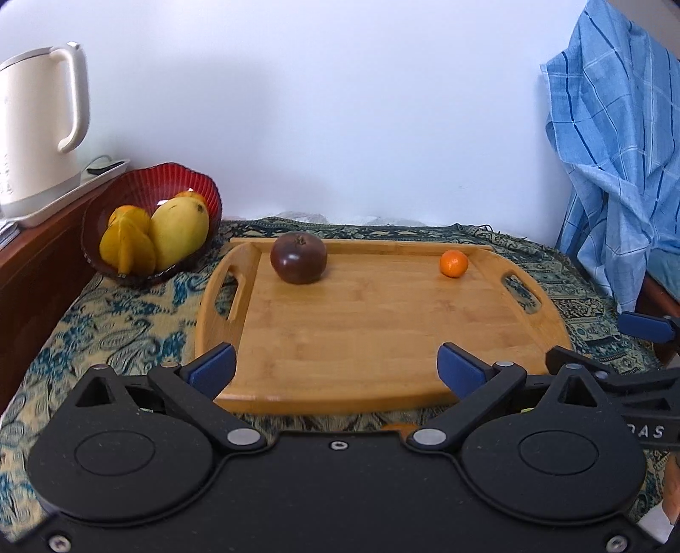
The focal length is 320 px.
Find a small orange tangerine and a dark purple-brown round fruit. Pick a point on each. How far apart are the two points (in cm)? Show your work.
Small orange tangerine: pixel (454, 264), depth ≈ 38.1 cm
Dark purple-brown round fruit: pixel (298, 257), depth ≈ 34.3 cm
Offset in the image plane ≈ 18.8 cm
Depth offset = 38.1 - 34.3 = 3.8 cm
Distance = √(offset in the image plane² + depth offset²) = √(18.8² + 3.8²) = 19.2 cm
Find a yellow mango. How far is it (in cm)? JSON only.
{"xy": [178, 232], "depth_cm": 34.6}
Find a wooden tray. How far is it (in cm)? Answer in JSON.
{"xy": [374, 340], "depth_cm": 28.7}
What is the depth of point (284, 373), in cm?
24.5
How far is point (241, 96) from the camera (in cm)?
50.4
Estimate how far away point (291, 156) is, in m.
0.570
